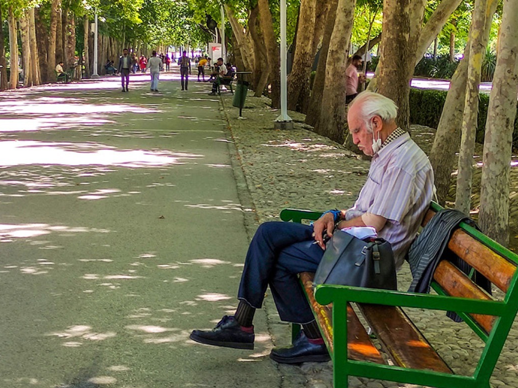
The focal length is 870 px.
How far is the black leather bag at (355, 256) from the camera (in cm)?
410.5
